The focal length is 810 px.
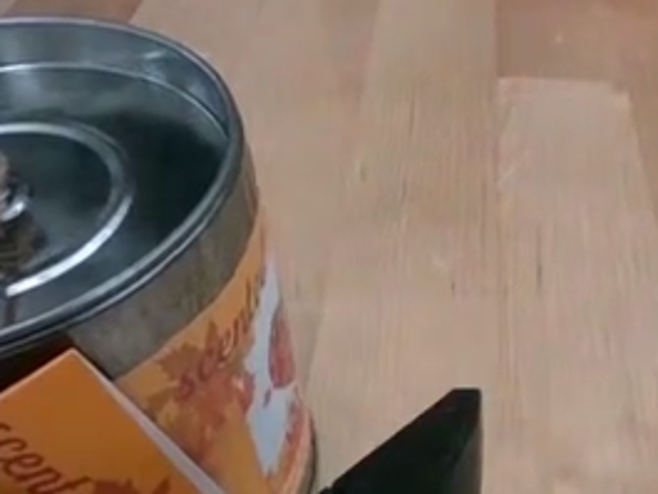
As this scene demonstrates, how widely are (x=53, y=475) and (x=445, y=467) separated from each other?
2.07 inches

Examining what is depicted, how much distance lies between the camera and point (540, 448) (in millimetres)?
181

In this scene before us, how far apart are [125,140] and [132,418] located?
1.71 inches

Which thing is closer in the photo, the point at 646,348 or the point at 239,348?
the point at 239,348

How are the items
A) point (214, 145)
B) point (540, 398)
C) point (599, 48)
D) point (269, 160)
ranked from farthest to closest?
point (599, 48)
point (269, 160)
point (540, 398)
point (214, 145)

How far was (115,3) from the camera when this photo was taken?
1.148 feet

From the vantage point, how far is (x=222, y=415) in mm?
125

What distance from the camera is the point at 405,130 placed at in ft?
0.900

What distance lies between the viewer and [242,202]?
0.400 ft

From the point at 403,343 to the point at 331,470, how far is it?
0.040 meters

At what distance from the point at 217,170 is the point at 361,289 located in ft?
0.359

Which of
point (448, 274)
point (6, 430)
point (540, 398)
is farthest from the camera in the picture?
point (448, 274)

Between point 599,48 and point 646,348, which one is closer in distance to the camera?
point 646,348

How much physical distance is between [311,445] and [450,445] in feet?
0.325

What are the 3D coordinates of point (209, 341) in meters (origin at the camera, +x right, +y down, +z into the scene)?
(-0.016, 0.013, 0.118)

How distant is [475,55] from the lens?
30.6 cm

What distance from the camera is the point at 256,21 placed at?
0.333 metres

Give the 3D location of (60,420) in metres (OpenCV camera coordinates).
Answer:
(-0.031, 0.021, 0.103)

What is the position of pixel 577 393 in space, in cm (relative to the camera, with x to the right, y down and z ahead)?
(6.1, 3.6, 19.1)

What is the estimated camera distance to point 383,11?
33.5 cm

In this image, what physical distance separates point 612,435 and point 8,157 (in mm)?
136

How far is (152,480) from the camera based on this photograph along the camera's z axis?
0.114 metres
